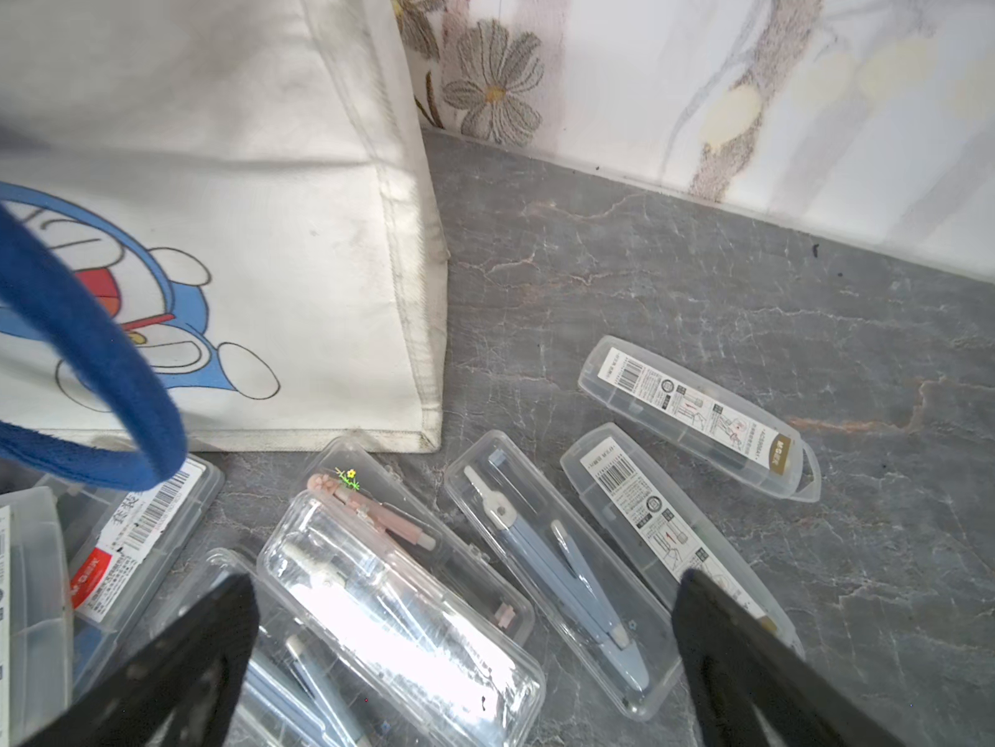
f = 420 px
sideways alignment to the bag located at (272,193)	left by 60 mm
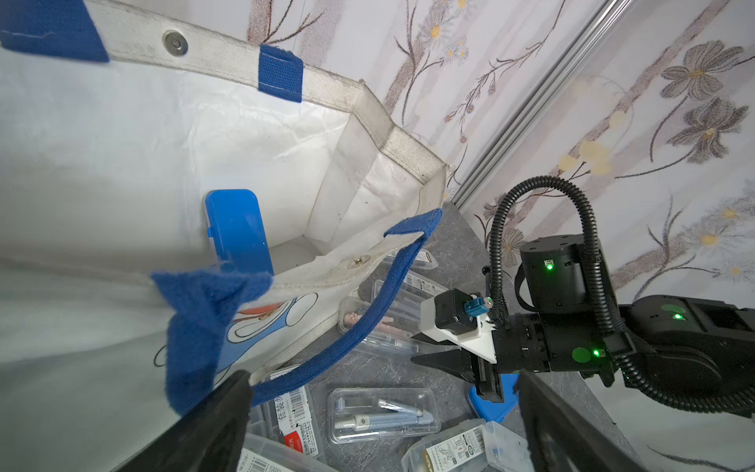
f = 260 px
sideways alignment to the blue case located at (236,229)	left by 148 mm
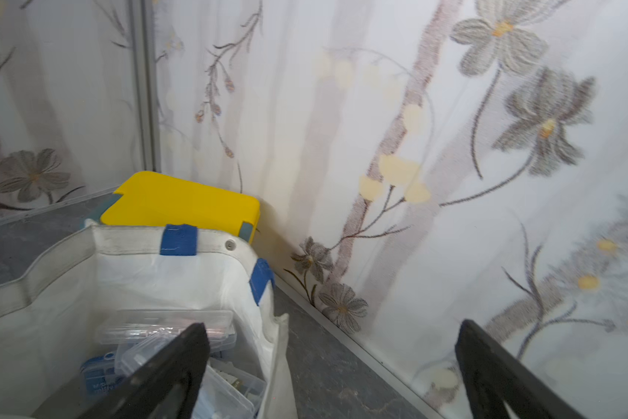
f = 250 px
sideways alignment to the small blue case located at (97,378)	left by 265 mm
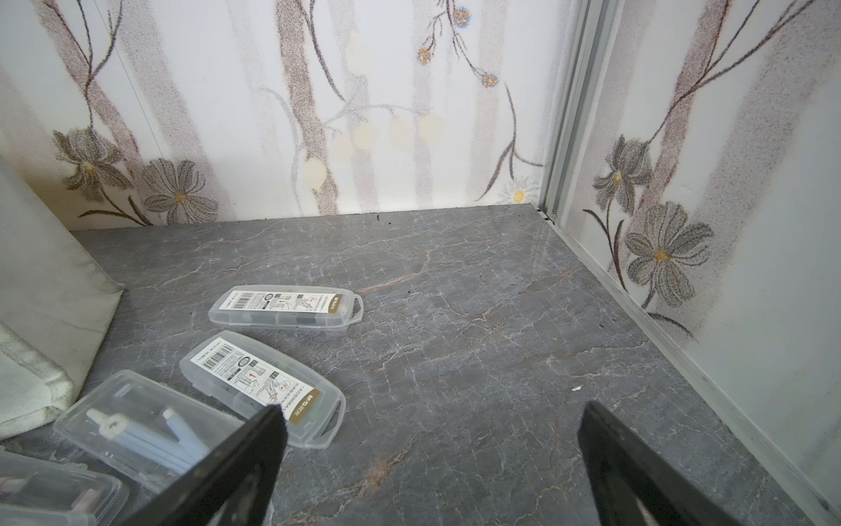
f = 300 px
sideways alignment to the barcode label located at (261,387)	left by 121 mm
